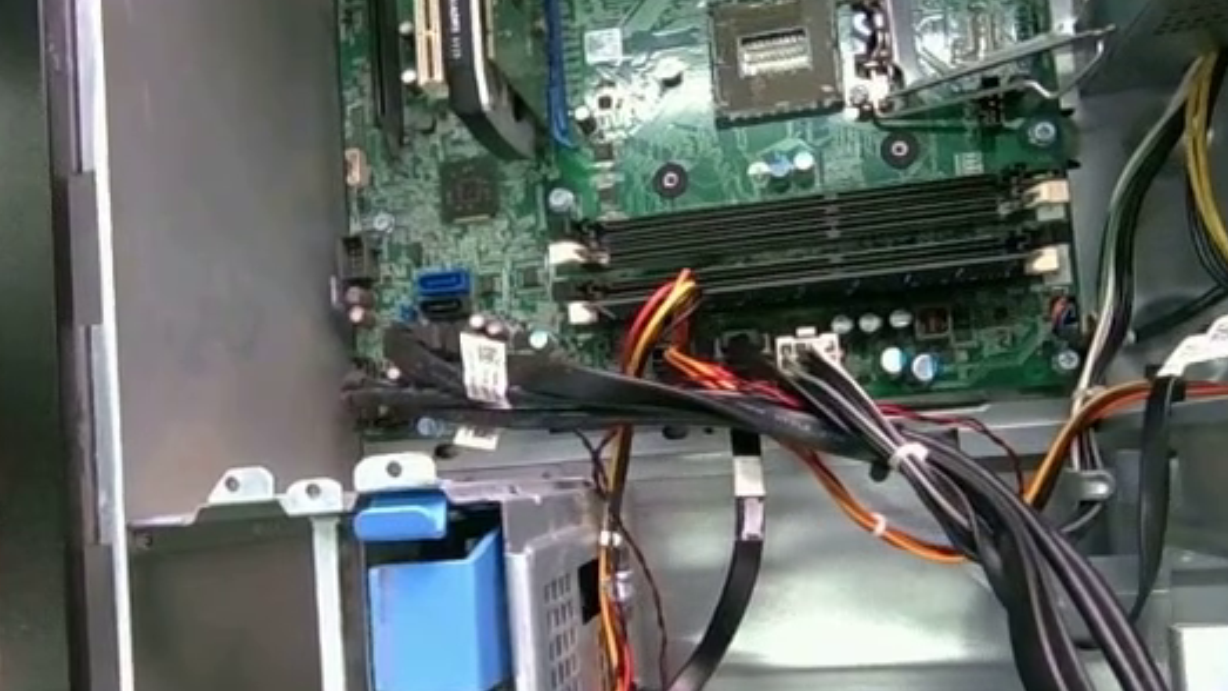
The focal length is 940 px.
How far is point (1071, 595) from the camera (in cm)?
21.1
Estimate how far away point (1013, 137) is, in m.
0.291
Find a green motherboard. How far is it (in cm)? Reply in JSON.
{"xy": [621, 64], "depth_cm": 32.0}
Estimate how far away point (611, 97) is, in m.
0.320
